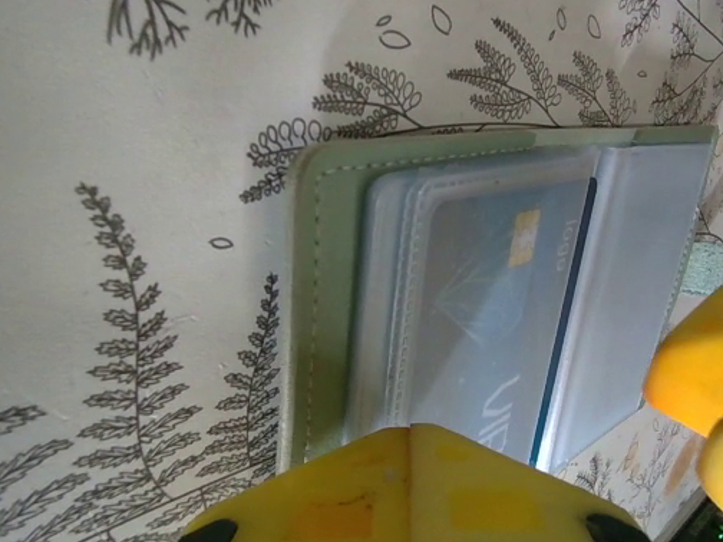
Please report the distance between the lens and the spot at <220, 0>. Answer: The spot at <220, 0> sits about 6.5 cm away.
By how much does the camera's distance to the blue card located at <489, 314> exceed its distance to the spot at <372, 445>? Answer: The blue card located at <489, 314> is 2.4 cm farther back.
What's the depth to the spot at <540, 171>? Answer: The depth is 10.4 cm.
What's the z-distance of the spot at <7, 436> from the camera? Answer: Around 6.7 cm.
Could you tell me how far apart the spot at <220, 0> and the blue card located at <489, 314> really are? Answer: My estimate is 7.2 cm.
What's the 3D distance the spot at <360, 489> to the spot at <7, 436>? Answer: They're about 4.2 cm apart.
